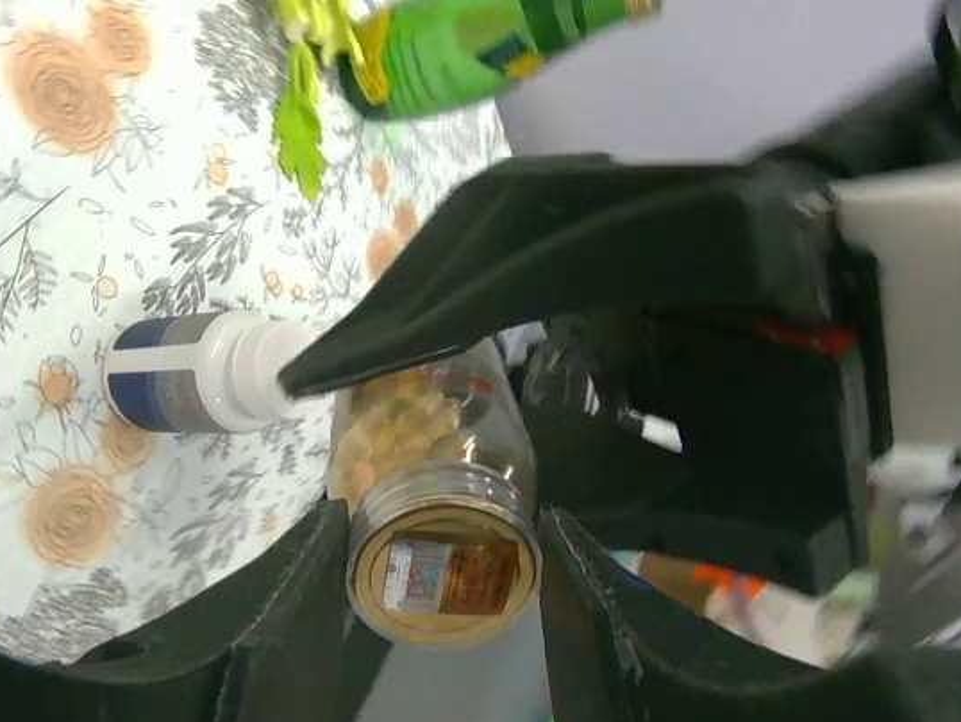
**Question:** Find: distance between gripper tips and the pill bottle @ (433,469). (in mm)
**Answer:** About 14 millimetres.

